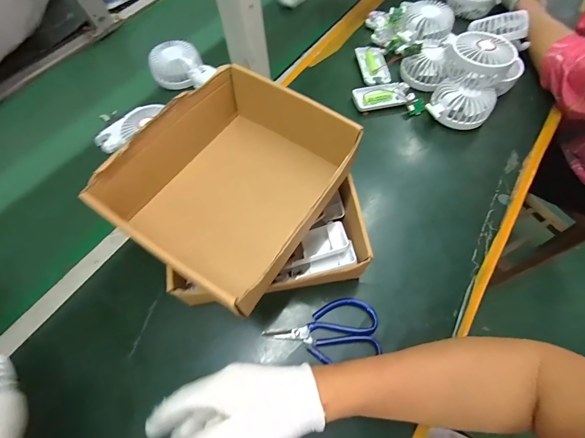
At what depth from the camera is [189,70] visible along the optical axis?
0.521 m

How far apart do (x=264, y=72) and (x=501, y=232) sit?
15.50 inches

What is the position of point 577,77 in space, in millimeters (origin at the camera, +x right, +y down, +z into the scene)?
(410, -204, 431)

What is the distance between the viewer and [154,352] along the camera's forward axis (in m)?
0.344

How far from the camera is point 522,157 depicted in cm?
44.4

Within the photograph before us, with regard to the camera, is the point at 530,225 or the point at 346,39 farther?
the point at 530,225

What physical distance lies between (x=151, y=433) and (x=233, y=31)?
0.444m

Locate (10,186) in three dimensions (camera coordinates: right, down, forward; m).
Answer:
(-0.531, -0.061, 0.563)

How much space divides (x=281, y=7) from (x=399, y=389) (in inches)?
28.10

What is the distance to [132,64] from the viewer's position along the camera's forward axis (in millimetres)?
636

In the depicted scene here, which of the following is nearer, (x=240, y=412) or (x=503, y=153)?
(x=240, y=412)

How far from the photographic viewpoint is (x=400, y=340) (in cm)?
34.3

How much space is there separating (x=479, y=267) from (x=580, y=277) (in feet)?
4.030

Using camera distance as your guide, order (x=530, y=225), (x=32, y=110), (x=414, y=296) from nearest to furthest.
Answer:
(x=414, y=296), (x=32, y=110), (x=530, y=225)

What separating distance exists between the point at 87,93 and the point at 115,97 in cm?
5.0

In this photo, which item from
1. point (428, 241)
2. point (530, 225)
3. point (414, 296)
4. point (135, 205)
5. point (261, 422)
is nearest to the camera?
point (261, 422)

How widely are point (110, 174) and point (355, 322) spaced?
0.999 feet

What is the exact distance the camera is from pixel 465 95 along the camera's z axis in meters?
0.445

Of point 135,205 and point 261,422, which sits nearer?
point 261,422

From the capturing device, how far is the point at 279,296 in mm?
365

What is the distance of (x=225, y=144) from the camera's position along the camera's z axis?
367 millimetres

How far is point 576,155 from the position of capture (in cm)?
54.3

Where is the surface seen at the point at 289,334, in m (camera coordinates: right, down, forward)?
(-0.003, 0.130, 0.337)
